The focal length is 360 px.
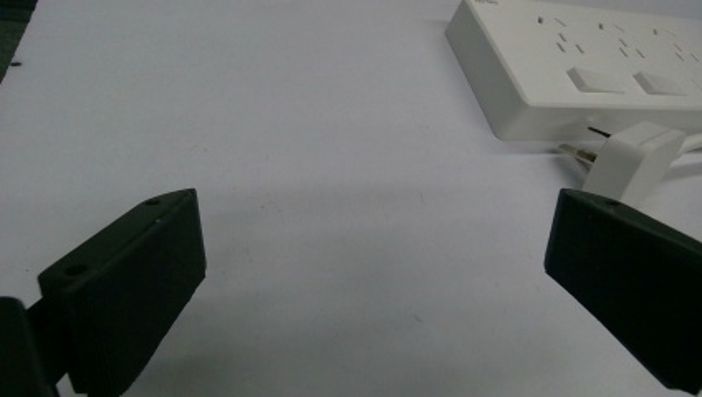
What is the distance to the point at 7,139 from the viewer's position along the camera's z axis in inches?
5.01

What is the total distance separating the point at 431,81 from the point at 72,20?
0.17 m

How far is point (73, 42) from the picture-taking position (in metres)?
0.16

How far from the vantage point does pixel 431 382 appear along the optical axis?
4.48 inches

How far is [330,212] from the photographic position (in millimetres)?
139

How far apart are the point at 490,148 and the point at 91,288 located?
167 mm

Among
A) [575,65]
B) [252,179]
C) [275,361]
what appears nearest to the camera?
[275,361]

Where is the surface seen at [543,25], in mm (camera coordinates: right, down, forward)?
(108, -97, 200)

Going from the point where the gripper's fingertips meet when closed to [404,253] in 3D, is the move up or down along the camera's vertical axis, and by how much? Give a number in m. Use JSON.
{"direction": "down", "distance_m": 0.019}

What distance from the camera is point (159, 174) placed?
0.435 ft

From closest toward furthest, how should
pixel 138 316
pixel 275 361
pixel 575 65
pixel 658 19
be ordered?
pixel 138 316
pixel 275 361
pixel 575 65
pixel 658 19

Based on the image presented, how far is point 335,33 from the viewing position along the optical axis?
0.653 feet

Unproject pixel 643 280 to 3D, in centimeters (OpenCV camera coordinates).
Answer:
(5.7, 1.6, 6.9)

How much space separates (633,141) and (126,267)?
7.07 inches

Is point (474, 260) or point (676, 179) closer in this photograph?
point (474, 260)

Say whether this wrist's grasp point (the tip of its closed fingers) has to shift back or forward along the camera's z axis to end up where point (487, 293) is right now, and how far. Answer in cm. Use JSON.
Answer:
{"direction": "forward", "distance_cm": 2.3}

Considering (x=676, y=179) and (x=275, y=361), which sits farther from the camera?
(x=676, y=179)

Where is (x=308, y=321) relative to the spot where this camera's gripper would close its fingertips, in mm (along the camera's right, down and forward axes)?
(-24, 38, 5)

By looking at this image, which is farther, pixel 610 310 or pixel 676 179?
pixel 676 179

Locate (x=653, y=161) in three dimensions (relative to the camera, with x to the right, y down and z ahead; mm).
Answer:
(125, -16, 147)

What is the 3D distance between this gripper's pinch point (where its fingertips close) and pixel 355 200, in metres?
0.03

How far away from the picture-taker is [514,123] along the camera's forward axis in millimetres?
172

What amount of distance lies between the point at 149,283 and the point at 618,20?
0.941 ft

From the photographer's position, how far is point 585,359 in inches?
5.05

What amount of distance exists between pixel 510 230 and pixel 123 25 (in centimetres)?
20.1

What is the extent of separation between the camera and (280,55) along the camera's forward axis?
0.18 m

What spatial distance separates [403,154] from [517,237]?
0.06m
